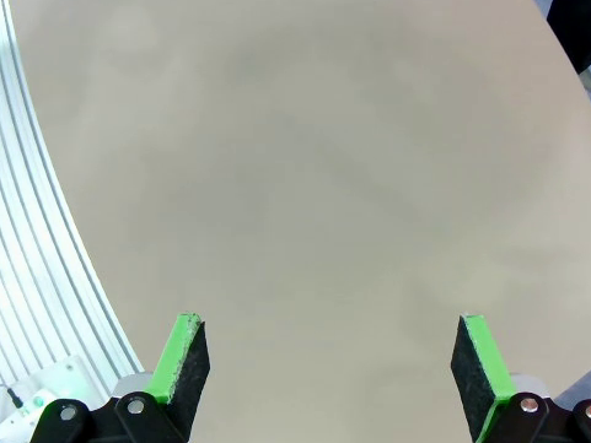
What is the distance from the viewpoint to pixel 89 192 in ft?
1.461

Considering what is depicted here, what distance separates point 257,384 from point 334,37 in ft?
1.225

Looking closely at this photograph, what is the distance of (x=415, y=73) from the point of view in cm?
45.2

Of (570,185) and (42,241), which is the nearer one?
(570,185)

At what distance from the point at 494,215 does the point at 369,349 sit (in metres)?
0.194

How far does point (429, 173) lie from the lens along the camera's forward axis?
0.448 meters

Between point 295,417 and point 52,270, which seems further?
point 52,270

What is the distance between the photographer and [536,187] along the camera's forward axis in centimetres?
44.8

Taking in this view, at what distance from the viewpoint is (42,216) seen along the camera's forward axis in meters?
0.589

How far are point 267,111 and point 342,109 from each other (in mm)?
77

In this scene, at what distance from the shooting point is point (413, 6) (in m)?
0.455

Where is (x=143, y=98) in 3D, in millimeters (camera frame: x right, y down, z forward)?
(-163, -130, 449)

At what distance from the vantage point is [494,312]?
44.3 centimetres

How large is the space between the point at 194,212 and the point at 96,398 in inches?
13.67

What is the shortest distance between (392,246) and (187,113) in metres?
0.251

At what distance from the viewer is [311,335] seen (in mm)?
441

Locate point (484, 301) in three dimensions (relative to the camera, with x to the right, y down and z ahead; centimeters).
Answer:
(20.0, 8.6, 44.3)

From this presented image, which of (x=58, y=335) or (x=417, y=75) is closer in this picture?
(x=417, y=75)

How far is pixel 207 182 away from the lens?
0.446 metres

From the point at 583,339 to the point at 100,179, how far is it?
0.576 metres

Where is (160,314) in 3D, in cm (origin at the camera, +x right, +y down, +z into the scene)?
(-13.9, 9.6, 44.1)
